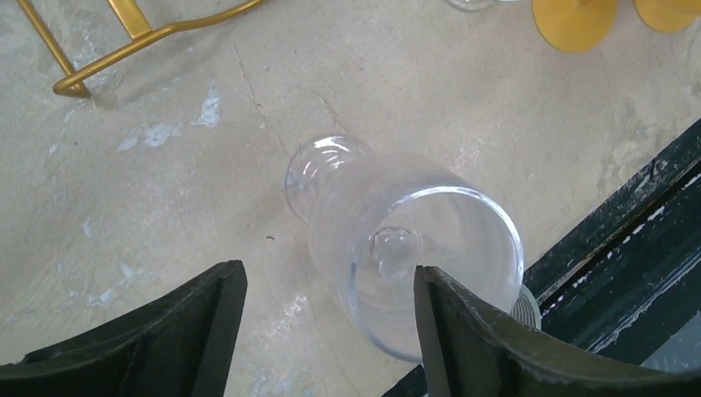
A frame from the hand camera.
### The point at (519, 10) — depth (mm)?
314

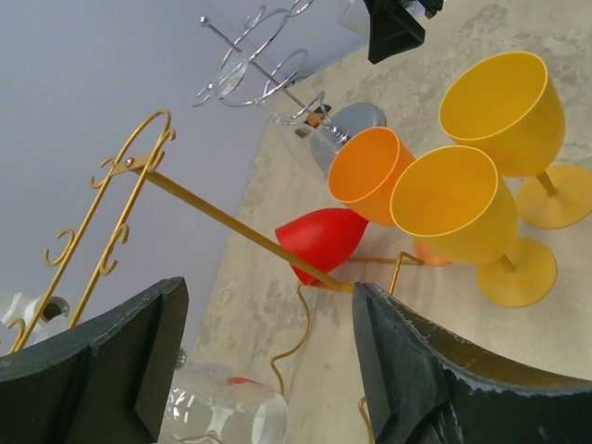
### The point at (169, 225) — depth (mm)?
746

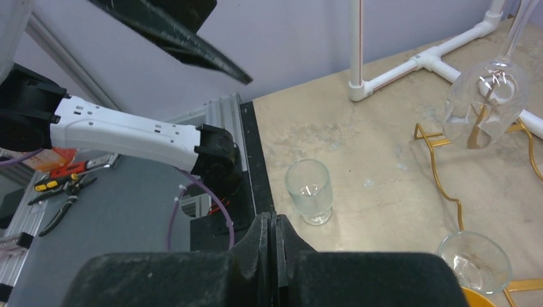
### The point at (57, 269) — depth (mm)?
553

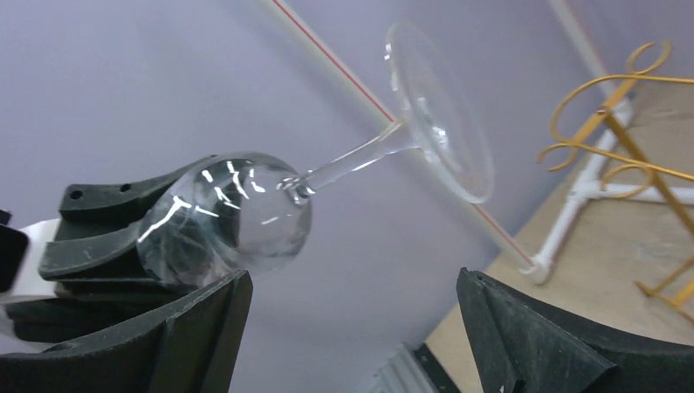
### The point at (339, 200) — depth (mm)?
680

